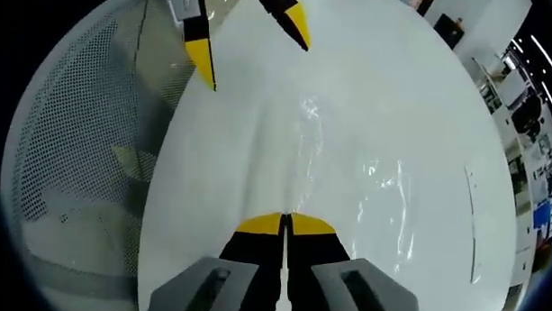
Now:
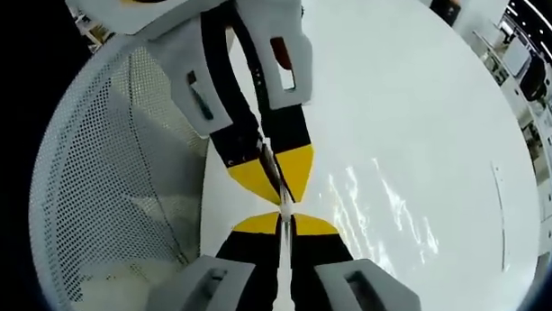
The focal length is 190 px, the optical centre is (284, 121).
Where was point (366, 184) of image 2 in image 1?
[321, 141]
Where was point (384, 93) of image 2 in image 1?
[357, 75]
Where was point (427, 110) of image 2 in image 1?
[399, 99]
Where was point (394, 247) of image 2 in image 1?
[345, 212]
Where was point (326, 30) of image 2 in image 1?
[316, 18]
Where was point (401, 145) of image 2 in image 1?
[364, 119]
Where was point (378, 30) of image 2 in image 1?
[367, 28]
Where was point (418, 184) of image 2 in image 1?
[378, 157]
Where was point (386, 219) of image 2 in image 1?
[338, 180]
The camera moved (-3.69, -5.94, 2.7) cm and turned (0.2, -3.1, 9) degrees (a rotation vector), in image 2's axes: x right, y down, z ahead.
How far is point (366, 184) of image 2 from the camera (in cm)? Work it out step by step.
Match in image 1: (321, 141)
Lens distortion: too large to triangulate
Estimated depth: about 21.1 cm
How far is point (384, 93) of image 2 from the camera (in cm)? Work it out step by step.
Match in image 1: (357, 75)
Lens distortion: too large to triangulate
Estimated depth: about 30.2 cm
